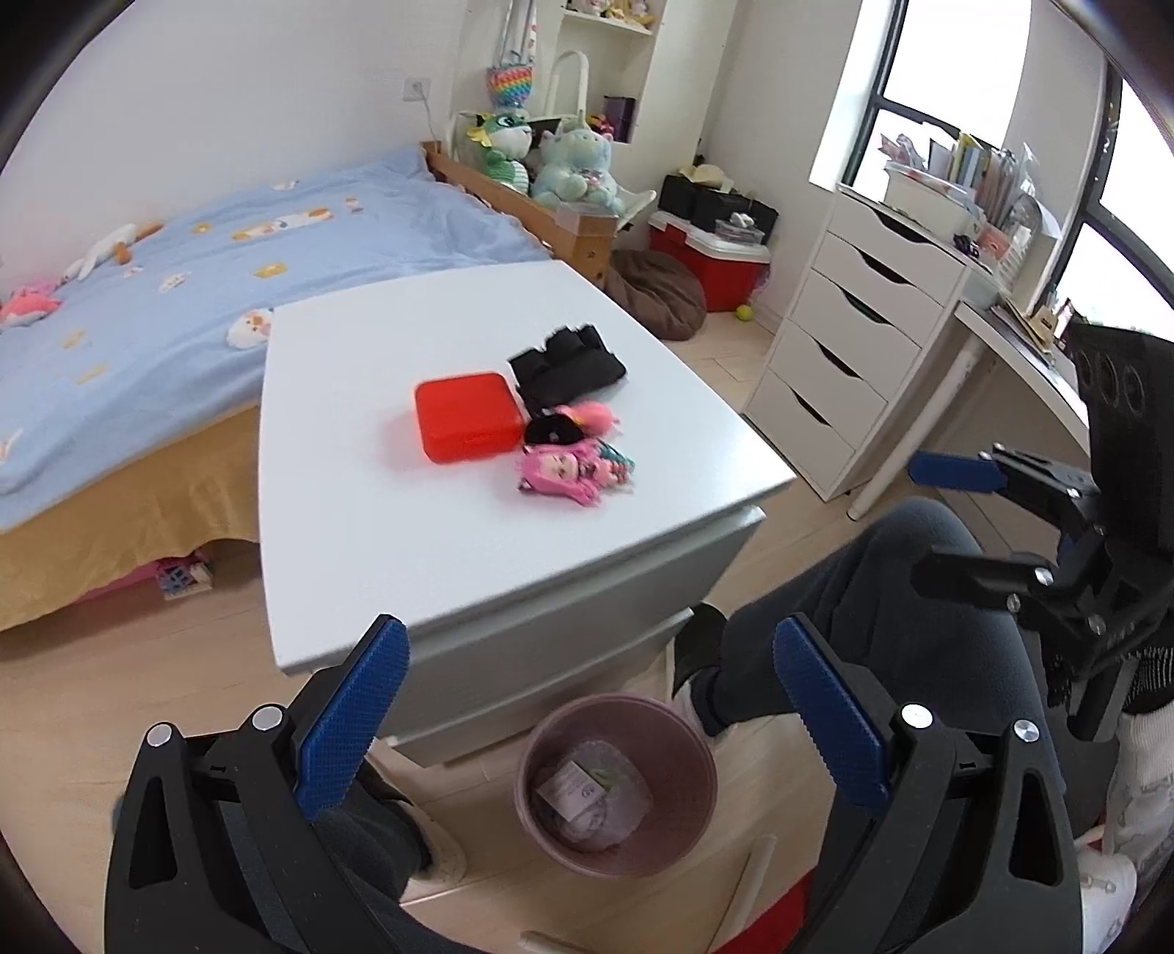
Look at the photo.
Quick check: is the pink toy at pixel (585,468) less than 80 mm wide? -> yes
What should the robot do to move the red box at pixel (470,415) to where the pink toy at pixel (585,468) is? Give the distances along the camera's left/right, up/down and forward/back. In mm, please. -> right by 69 mm, then down by 33 mm, then back by 7 mm
